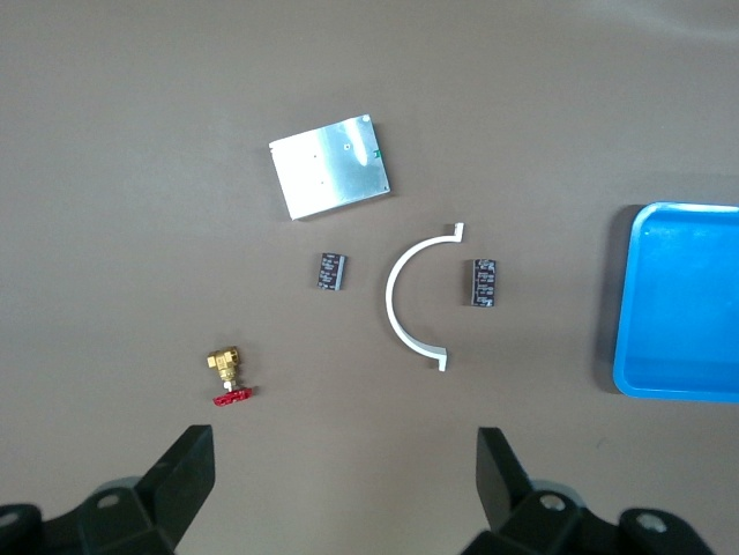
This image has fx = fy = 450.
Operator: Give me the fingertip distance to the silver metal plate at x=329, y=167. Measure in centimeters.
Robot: 44.8
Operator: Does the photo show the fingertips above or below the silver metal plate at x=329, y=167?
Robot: below
